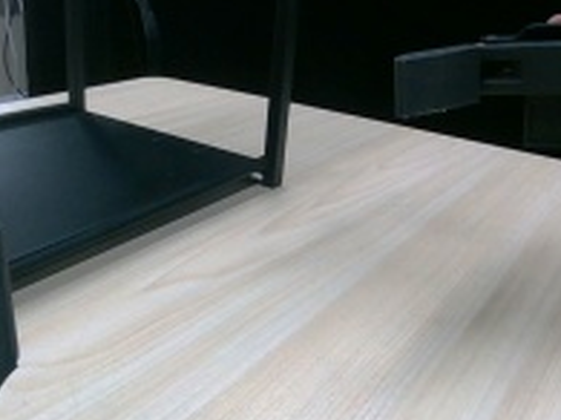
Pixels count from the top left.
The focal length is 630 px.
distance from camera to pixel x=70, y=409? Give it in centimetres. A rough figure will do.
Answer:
Depth: 20 centimetres.
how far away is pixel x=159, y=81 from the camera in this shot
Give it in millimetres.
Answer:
Somewhere near 625 millimetres.
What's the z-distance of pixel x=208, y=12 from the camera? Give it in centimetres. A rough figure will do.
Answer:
Looks like 135 centimetres.
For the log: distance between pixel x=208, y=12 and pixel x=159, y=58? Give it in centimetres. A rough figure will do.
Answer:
About 18 centimetres apart.
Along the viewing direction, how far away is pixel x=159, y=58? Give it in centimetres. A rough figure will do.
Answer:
I'd estimate 145 centimetres.
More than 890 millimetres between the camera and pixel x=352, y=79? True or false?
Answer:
true
